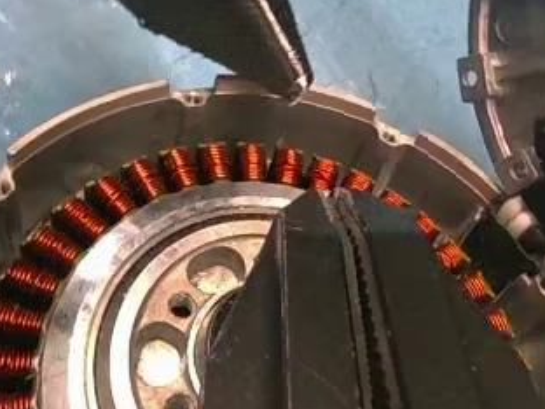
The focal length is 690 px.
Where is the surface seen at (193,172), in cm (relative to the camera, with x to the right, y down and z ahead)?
(-1.3, -0.5, 11.6)

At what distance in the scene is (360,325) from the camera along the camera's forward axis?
6.9 cm

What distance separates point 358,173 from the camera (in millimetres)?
121

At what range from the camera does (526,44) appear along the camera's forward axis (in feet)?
0.354

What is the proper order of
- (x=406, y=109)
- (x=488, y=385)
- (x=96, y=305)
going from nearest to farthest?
(x=488, y=385), (x=96, y=305), (x=406, y=109)

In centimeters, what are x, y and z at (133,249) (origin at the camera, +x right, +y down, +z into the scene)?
(-2.1, 0.7, 10.6)

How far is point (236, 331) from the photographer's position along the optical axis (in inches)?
2.82

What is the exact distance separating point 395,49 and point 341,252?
108mm

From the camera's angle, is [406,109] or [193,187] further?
[406,109]

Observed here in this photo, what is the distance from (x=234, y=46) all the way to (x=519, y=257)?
56 mm

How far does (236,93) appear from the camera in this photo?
0.381ft

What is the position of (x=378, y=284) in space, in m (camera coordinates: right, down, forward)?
(0.011, 0.008, 0.075)

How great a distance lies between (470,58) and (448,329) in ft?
0.191

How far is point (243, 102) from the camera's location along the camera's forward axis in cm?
11.7

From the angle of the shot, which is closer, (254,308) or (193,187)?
(254,308)

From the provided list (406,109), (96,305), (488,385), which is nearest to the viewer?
(488,385)

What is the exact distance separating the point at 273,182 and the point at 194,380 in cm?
3.5

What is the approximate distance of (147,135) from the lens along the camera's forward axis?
0.116 meters

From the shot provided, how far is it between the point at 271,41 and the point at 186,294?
1.58 inches

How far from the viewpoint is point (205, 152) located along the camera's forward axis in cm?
11.7

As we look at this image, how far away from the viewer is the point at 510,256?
11.2 centimetres
